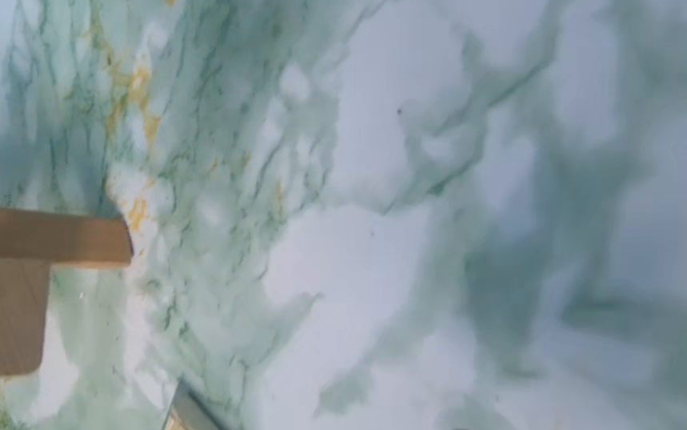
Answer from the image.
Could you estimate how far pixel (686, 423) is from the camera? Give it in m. That's 0.107 m.
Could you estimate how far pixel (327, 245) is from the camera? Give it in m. That's 0.131 m.
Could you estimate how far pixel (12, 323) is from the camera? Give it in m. That's 0.135 m.
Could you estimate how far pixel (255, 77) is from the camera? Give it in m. That's 0.127 m.
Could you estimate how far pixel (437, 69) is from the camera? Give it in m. That's 0.108 m.
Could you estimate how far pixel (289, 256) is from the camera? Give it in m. That's 0.137 m.
